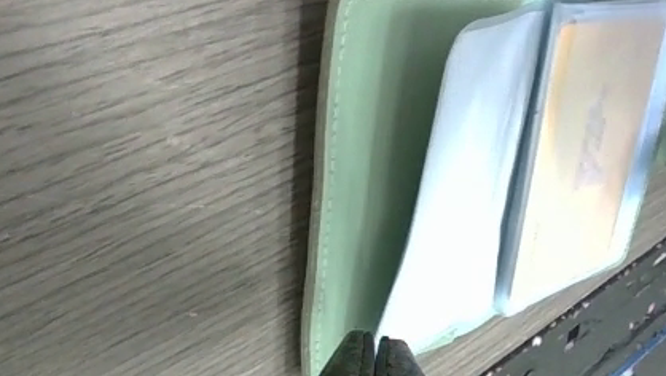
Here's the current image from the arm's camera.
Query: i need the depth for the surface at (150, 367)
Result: 14.7cm
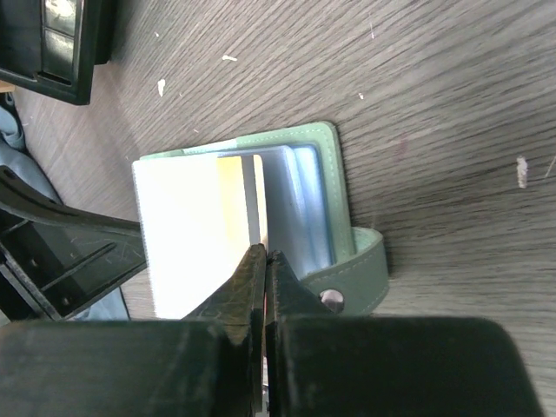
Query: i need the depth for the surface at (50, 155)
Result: 41.7cm
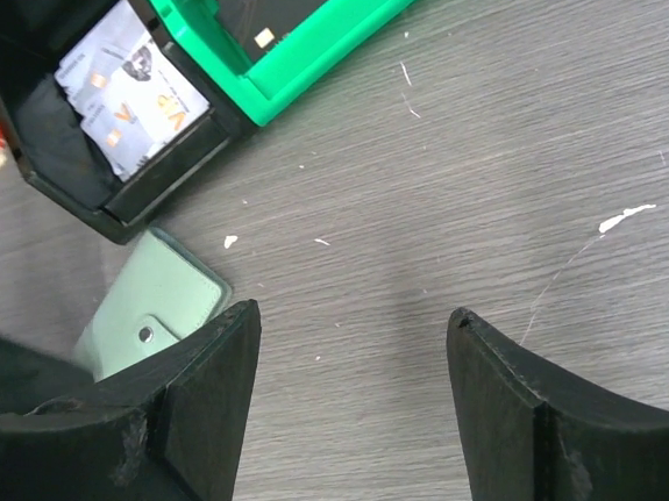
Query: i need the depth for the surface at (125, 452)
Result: 6.7cm
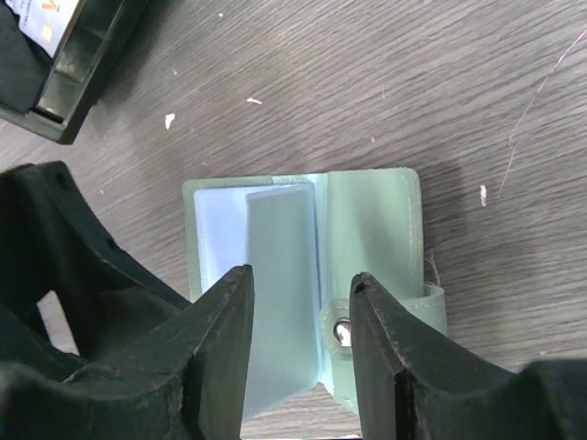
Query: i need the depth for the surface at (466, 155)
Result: 20.2cm
